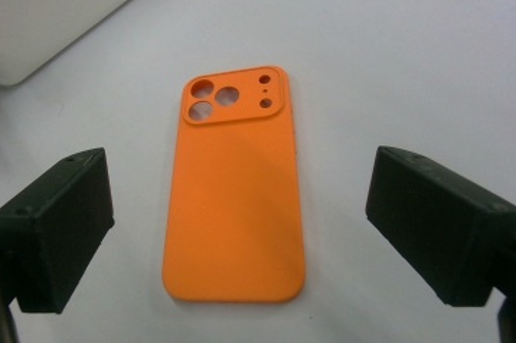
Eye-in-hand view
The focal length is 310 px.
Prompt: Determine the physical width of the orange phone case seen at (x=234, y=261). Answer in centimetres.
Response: 7.3 cm.

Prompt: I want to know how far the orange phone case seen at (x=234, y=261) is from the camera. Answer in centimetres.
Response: 16.0 cm.

